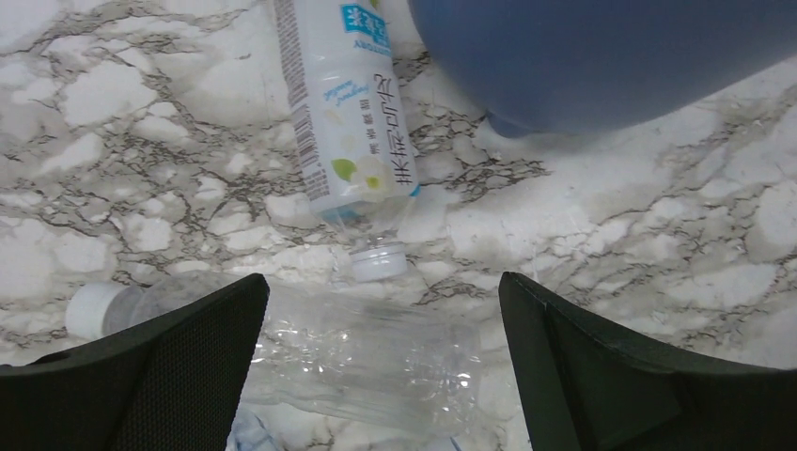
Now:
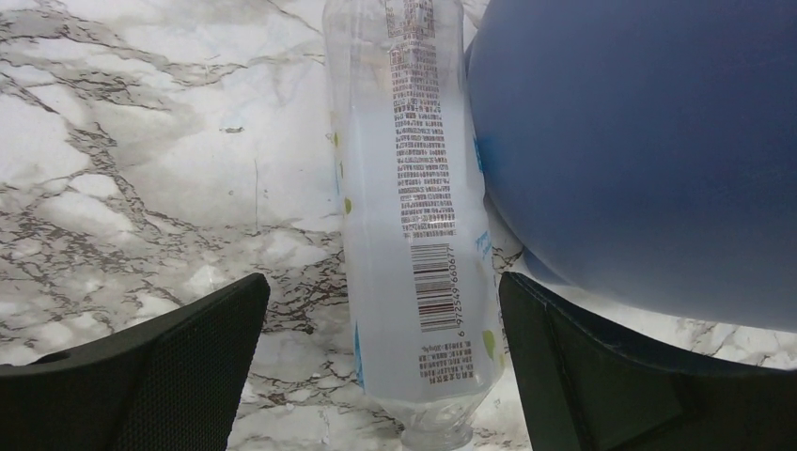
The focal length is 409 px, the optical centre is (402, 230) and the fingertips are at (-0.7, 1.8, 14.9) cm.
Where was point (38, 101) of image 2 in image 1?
[122, 61]
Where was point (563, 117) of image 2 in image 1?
out of view
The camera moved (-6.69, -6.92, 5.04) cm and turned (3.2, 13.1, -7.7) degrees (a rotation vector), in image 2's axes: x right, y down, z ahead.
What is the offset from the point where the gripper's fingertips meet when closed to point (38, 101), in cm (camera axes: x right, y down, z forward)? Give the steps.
In image 1: (122, 61)
Lens distortion: small
With the camera's turn undone = (122, 61) rotated by (-3.2, -13.1, 7.7) degrees = (-1, 7)
Disparity in y = 7 - 101 = -94 px
Pixels from centre = 7 - 230 = -223 px
Depth = (focal length * move down - pixels from centre * move ahead) / disparity = (409 * (-6.92) - (-223) * 5.04) / (-94) = (-2830.28 - (-1123.92)) / (-94) = -1706.36 / (-94) = 18.2 cm
Right of the camera: about -16.4 cm
Down from the camera: about -5.8 cm
Offset = (right, down, depth) - fingertips = (-16.4, -5.8, 18.2) - (-0.7, 1.8, 14.9) = (-15.7, -7.6, 3.3) cm
Between the fingers? no
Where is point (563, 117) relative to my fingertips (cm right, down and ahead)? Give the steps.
In image 1: out of view, so can't triangulate
Depth: about 13.3 cm
Right of the camera = (x - centre x) * depth / focal length = (563 - 402) * 13.3 / 409 = 5.2 cm
Down from the camera = (y - centre y) * depth / focal length = (117 - 230) * 13.3 / 409 = -3.7 cm
Offset = (right, down, depth) - fingertips = (5.2, -3.7, 13.3) - (-0.7, 1.8, 14.9) = (5.9, -5.5, -1.6) cm
Between the fingers? no
